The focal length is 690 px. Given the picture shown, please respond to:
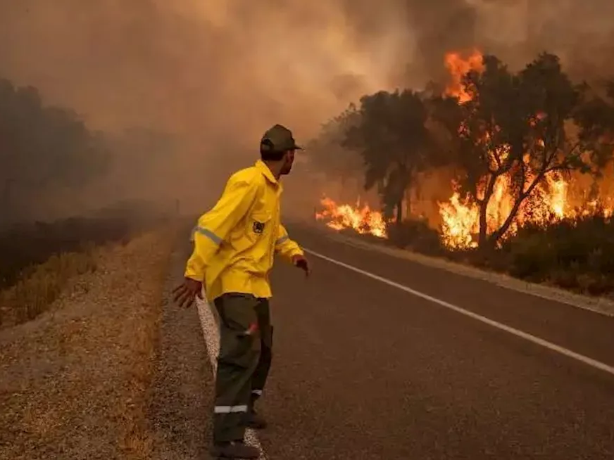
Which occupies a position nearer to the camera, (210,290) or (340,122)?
(210,290)

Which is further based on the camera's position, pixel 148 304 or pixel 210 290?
pixel 148 304

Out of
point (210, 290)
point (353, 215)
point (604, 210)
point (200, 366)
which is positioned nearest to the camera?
point (210, 290)

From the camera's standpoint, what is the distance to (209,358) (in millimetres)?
6999

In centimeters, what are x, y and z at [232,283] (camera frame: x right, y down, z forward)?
(-45, 33, 420)

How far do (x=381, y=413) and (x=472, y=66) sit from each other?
2979 cm

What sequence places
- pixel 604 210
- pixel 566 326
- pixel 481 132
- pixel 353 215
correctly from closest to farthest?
pixel 566 326, pixel 604 210, pixel 481 132, pixel 353 215

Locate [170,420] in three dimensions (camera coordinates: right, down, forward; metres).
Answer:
(-1.00, 1.40, 5.05)

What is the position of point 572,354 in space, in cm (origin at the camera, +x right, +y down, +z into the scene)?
(282, 133, 721)

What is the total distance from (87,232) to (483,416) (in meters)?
38.0

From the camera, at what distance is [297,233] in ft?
108

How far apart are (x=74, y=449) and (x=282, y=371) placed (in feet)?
8.12

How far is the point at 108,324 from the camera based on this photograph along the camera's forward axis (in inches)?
367

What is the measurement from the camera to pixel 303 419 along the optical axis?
5116 mm

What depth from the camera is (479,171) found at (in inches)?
1168

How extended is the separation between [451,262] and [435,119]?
13.8 m

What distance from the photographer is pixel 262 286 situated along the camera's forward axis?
14.3ft

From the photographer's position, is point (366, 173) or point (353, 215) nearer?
point (366, 173)

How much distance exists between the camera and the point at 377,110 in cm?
3925

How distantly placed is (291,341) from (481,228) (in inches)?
900

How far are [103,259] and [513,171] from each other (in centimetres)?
1641

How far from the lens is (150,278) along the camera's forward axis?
14.9 m

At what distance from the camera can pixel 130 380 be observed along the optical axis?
20.2 feet
